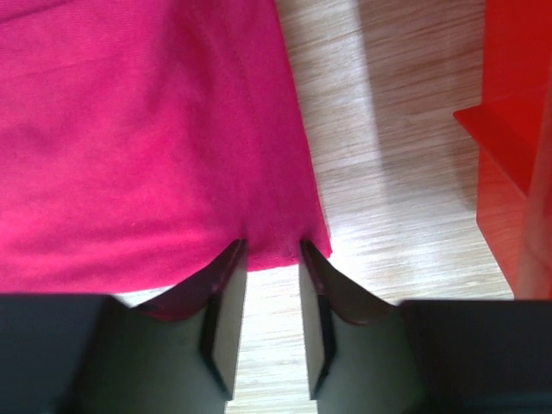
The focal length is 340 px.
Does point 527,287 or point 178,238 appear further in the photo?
point 178,238

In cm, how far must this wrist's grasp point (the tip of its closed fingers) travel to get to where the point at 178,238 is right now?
4.3

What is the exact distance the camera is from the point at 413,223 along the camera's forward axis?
15.1cm

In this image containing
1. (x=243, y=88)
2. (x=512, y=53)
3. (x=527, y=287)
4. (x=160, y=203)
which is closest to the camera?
(x=527, y=287)

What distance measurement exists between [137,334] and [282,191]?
4.06 inches

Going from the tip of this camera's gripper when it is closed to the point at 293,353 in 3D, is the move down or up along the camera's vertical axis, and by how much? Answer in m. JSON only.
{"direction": "down", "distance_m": 0.078}

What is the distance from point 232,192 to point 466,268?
0.120 metres

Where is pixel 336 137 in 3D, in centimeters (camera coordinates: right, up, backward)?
(2.2, 2.6, -12.8)

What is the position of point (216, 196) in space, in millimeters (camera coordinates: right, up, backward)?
(-25, 4, -142)

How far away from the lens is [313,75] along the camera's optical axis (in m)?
0.114

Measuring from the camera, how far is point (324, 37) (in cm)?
10.7

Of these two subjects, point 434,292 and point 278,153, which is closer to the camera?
point 278,153

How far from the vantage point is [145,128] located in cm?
12.6

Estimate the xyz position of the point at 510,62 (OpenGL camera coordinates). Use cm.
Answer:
(6.3, 3.9, -9.1)

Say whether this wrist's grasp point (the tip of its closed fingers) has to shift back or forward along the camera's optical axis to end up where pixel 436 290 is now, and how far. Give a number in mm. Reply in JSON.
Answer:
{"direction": "forward", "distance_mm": 27}

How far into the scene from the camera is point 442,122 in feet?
0.400

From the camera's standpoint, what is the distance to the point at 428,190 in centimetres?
14.0

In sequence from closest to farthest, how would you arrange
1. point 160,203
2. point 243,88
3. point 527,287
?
point 527,287
point 243,88
point 160,203

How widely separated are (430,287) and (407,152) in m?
0.084

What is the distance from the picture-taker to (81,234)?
6.14 inches

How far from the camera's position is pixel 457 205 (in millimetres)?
144

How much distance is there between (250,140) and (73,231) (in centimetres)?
9.6

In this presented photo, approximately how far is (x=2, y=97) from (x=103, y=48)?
46 millimetres

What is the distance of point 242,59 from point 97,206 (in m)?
0.090

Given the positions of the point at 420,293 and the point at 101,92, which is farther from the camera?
the point at 420,293

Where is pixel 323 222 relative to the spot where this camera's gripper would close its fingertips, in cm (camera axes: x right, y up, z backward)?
(2.3, 1.1, -0.1)

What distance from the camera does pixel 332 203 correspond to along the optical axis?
0.147 meters
